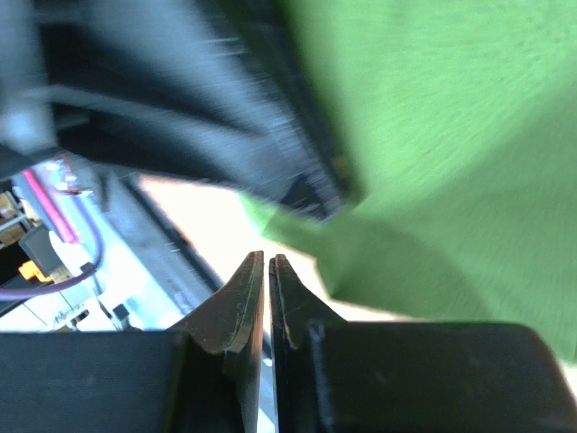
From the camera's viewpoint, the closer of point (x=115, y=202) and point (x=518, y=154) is point (x=518, y=154).
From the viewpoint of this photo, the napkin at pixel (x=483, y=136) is 3.4in away.
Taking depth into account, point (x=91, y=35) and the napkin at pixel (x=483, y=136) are 3.5in apart.
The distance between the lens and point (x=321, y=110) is 4.0in.
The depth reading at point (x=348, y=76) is 3.6in.
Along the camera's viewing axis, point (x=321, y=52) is 3.6in out.
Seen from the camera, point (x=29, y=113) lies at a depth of 3.3in.
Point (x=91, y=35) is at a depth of 3.2in.
